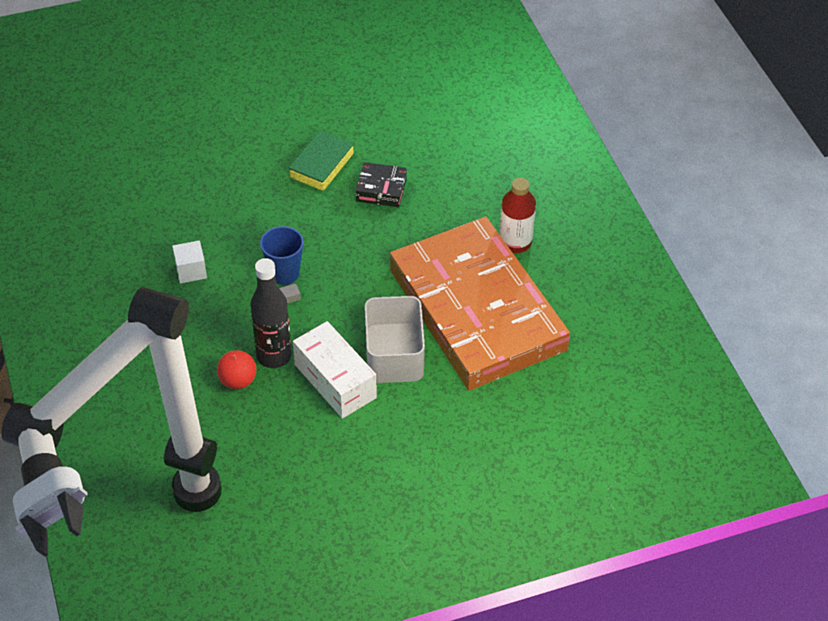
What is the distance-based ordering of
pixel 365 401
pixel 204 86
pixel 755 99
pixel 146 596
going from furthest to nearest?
pixel 755 99
pixel 204 86
pixel 365 401
pixel 146 596

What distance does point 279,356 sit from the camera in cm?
256.5

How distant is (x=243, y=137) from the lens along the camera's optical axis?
293.3 centimetres

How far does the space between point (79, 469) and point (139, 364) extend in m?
0.223

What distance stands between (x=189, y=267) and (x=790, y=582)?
113.7cm

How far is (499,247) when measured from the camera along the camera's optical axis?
269.5 centimetres

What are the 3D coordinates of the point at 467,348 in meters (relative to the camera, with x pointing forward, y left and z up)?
(2.554, -0.090, -0.063)

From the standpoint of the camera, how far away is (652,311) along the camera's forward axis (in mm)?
2672

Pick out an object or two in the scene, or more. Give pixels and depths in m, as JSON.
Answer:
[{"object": "block", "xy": [189, 262], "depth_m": 2.671}, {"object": "box", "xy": [335, 369], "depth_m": 2.502}]

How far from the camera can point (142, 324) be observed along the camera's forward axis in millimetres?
2038

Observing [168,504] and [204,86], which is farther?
[204,86]

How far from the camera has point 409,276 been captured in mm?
2652

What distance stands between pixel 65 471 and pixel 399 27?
4.787ft

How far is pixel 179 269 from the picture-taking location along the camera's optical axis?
2.675 m

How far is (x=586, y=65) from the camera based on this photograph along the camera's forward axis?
4.438 meters

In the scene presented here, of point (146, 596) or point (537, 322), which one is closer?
point (146, 596)

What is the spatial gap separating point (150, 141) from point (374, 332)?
635 mm

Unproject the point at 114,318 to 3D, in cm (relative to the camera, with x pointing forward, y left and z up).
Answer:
(265.1, 51.9, -1.5)
